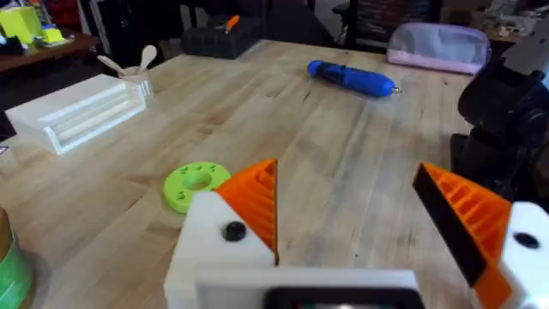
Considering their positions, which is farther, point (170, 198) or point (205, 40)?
point (205, 40)

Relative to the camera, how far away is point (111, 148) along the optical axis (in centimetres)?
50.8

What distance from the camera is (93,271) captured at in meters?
0.327

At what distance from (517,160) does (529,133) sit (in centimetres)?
5.1

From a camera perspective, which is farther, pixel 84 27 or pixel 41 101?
pixel 84 27

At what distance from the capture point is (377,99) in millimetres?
650

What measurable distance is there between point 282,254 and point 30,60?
4.439 feet

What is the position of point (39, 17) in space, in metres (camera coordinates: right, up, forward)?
(-1.005, 0.603, 1.346)

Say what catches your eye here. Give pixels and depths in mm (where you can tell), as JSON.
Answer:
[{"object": "blue screwdriver", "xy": [352, 77], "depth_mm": 669}, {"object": "lime-green disc", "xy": [196, 185]}, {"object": "white wedge-shaped holder", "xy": [209, 252]}]

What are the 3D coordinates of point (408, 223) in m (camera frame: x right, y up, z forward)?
(0.166, -0.080, 0.380)

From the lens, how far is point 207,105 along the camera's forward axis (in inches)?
24.94

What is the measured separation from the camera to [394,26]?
171.1 cm

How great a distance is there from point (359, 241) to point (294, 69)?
0.534m

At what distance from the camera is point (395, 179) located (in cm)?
44.5

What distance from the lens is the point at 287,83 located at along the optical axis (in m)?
0.717

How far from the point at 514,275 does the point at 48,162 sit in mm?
569

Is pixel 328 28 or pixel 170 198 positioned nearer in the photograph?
pixel 170 198

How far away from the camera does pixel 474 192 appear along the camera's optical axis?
13.8cm
